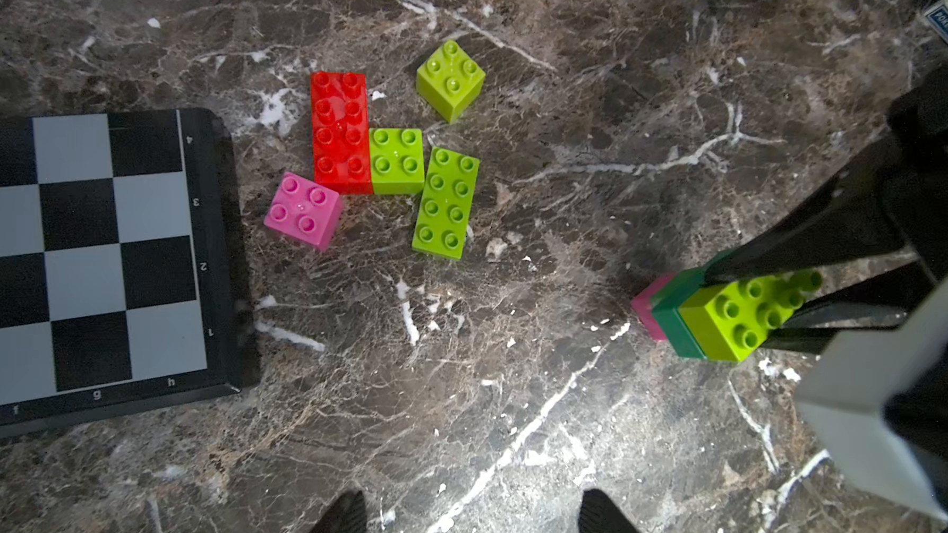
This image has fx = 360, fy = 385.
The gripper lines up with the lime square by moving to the left.
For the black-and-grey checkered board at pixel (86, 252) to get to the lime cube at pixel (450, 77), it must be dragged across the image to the right.
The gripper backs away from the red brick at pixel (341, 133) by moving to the right.
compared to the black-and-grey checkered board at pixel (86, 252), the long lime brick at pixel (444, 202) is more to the right in this shot.
